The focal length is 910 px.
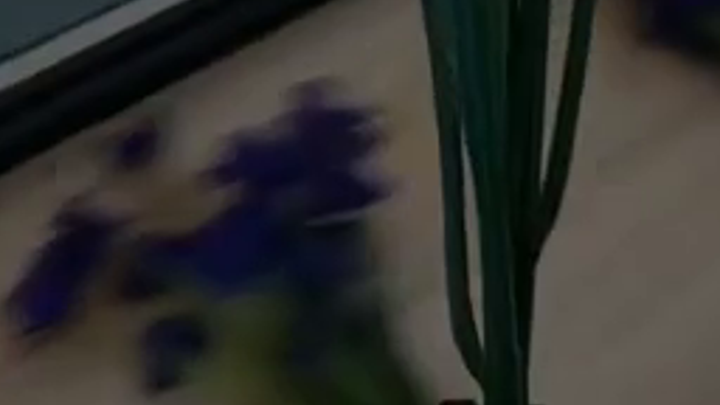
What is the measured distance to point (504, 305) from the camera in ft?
0.329

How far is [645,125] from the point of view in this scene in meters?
0.400

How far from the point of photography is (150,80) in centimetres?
36.8

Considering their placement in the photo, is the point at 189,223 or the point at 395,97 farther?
the point at 395,97

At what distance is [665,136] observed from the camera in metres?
0.399

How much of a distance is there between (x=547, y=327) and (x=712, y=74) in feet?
0.503

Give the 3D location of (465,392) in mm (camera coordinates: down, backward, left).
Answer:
(72, -339, -40)

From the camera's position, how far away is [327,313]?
31.9 centimetres

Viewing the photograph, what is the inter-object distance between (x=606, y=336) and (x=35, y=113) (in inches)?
9.19

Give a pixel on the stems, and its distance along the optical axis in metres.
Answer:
[487,91], 0.100 metres

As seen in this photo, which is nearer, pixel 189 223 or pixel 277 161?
pixel 277 161

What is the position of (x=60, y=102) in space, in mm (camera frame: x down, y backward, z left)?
(-36, -350, 110)

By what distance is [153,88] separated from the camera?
0.371m

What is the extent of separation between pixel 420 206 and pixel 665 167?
0.112 metres

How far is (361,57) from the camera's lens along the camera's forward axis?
0.395 metres

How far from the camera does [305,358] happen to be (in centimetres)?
31.9

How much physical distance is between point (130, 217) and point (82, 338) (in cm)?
4.9
